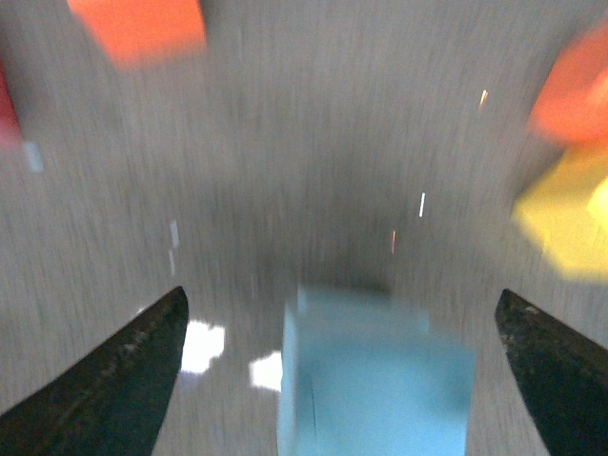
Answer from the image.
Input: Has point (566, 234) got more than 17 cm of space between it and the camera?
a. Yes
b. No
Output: a
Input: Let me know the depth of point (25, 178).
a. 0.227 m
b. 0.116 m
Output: a
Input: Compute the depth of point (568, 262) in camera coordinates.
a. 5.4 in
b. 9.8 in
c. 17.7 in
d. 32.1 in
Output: b
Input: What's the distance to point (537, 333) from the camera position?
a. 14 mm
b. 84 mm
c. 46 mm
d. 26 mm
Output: b
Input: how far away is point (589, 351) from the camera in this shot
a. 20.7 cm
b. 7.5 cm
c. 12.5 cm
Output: b
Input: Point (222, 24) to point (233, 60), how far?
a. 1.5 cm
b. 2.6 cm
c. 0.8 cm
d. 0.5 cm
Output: b
